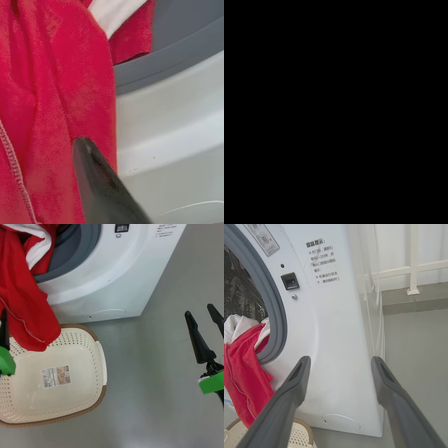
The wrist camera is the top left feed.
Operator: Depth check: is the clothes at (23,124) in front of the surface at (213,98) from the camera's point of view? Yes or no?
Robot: Yes.
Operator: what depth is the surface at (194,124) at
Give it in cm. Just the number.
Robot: 25.7
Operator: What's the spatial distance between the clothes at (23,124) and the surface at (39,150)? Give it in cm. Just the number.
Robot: 1.6
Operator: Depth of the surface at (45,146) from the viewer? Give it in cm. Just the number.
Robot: 15.4
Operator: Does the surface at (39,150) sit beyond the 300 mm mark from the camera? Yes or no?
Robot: No.
